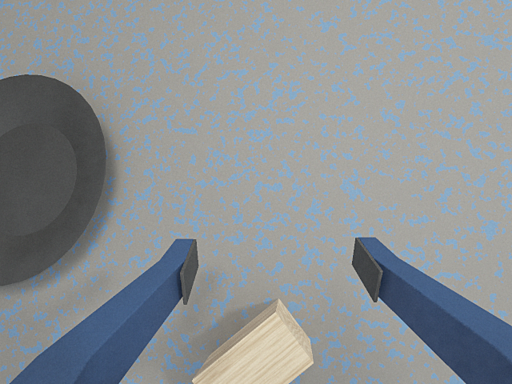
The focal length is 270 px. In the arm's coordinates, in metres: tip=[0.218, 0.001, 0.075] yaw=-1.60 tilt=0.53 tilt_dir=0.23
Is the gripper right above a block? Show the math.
Block: at (261, 352)
Spot straight below the gripper: (283, 244)
Offset right in the picture ≈ -0.015 m
Offset up in the picture ≈ -0.063 m
Picture right, in the arm's axes = (cos(yaw), sin(yaw)) = (cos(-1.60), sin(-1.60)) = (-0.029, -1.000)
Picture up, in the arm's axes = (-sin(yaw), cos(yaw)) = (1.000, -0.029)
Move = offset right × picture right + offset up × picture up = -0.015 × (-0.029, -1.000) + (-0.063) × (1.000, -0.029) = (-0.063, 0.017) m
New position = tip + move = (0.218, 0.001) + (-0.063, 0.017) = (0.155, 0.018) m
Distance to move = √((-0.063)² + 0.017²) = 0.065 m
Lined up (within 0.02 m)? 0.065 ≥ 0.02, so no
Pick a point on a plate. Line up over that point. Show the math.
Plate: at (45, 173)
Spot straight below the gripper: (283, 244)
Offset right in the picture ≈ -0.218 m
Offset up in the picture ≈ 0.067 m
Picture right, in the arm's axes = (cos(yaw), sin(yaw)) = (cos(-1.60), sin(-1.60)) = (-0.029, -1.000)
Picture up, in the arm's axes = (-sin(yaw), cos(yaw)) = (1.000, -0.029)
Move = offset right × picture right + offset up × picture up = -0.218 × (-0.029, -1.000) + 0.067 × (1.000, -0.029) = (0.073, 0.216) m
New position = tip + move = (0.218, 0.001) + (0.073, 0.216) = (0.291, 0.217) m
Distance to move = √(0.073² + 0.216²) = 0.228 m
Already lined up (within 0.02 m)? 0.228 ≥ 0.02, so no
